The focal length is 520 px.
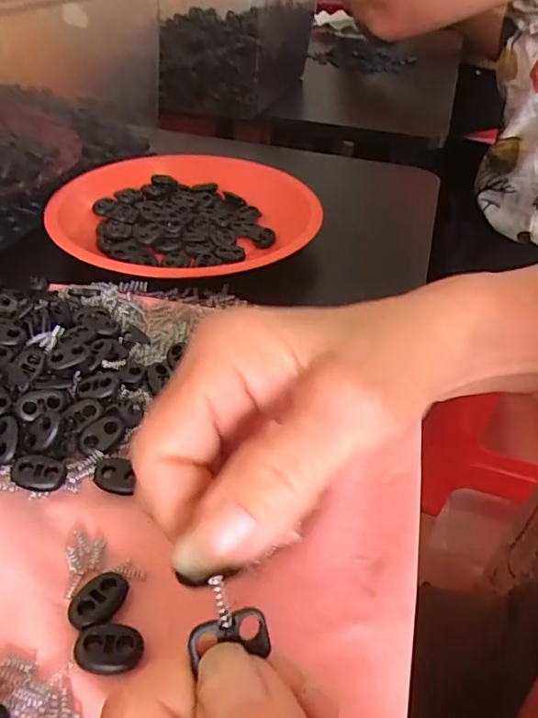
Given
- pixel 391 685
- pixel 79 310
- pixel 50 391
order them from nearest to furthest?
pixel 391 685
pixel 50 391
pixel 79 310

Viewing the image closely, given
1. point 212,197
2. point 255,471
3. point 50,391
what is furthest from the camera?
point 212,197

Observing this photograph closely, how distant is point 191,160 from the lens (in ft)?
1.486

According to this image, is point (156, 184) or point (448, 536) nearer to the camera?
point (156, 184)

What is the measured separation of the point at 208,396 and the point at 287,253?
0.682ft

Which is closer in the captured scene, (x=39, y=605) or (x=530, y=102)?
(x=39, y=605)

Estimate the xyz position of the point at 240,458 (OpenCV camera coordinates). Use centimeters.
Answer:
(-0.8, 2.7, 14.2)

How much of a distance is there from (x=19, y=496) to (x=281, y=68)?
644 millimetres

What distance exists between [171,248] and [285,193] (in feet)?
0.365

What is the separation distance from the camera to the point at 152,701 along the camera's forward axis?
0.102 m

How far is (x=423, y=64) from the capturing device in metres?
0.866

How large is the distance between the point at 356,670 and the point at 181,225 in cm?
30.7

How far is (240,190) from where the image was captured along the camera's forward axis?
436 millimetres

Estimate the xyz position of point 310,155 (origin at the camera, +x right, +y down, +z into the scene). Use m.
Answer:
(0.043, -0.211, 0.541)

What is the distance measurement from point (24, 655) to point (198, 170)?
38.1 centimetres

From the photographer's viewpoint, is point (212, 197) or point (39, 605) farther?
point (212, 197)

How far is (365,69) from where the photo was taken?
2.830 ft

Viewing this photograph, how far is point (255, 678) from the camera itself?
0.349ft

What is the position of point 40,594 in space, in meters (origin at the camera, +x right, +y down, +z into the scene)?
(-0.082, 0.085, 0.188)

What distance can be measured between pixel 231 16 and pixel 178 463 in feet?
2.612

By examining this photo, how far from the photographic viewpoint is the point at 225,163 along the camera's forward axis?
45.2cm

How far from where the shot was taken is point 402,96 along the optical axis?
90.5 cm

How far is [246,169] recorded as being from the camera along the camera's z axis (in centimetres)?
44.7
